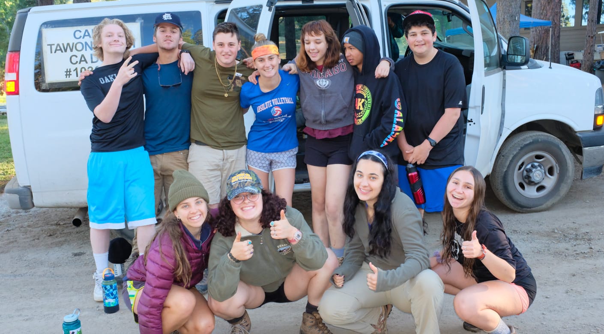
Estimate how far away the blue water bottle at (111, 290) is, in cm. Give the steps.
Opposite edges: (107, 267), (111, 313)
Actual size ~ 30.9 cm
Size in the image = sqrt((111 - 107)**2 + (313 - 267)**2) = 46 px
Focal length ~ 520 px
Depth = focal length * actual size / size in the image = 520 * 30.9 / 46 = 349.3 cm
